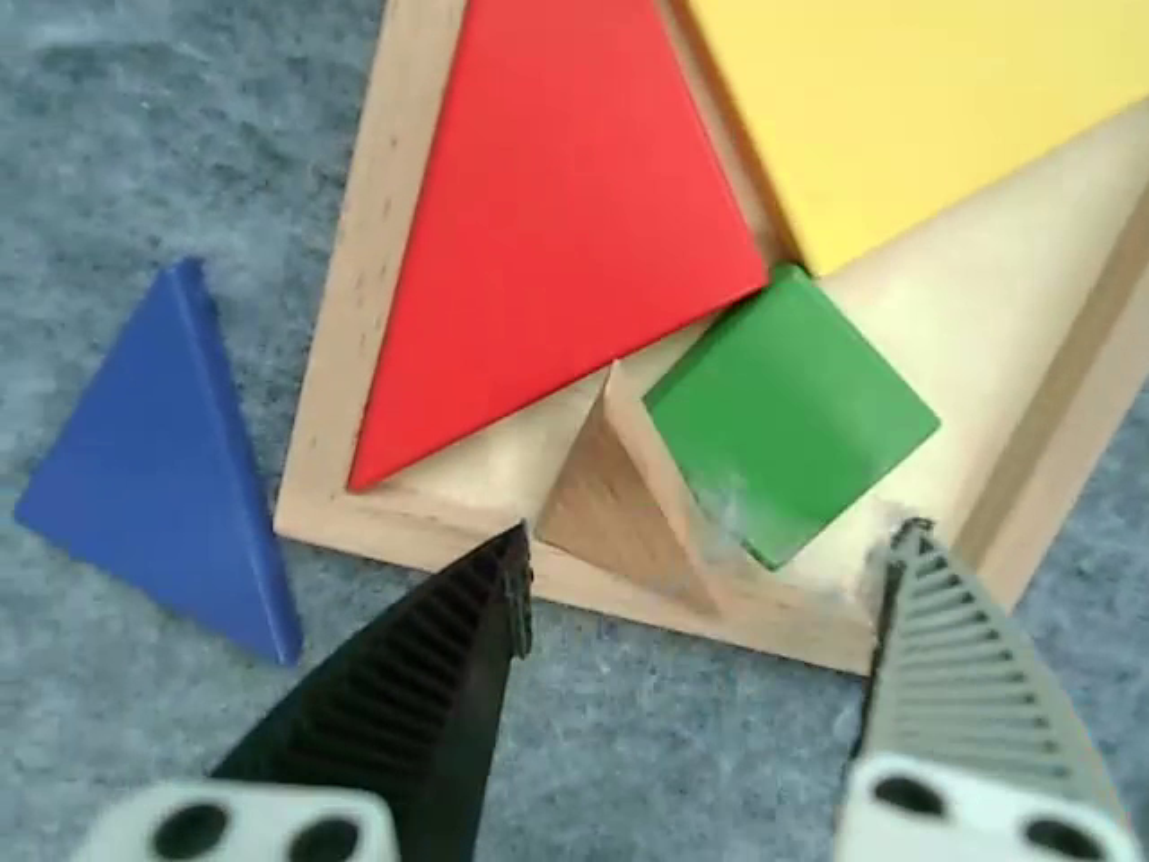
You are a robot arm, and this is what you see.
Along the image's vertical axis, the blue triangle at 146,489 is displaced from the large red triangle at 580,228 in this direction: down.
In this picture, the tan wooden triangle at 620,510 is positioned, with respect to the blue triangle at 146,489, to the right.
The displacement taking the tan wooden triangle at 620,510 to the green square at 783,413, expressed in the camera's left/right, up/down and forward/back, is 0.024 m to the right, 0.015 m up and 0.001 m back.
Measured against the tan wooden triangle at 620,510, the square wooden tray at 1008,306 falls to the right in the image.
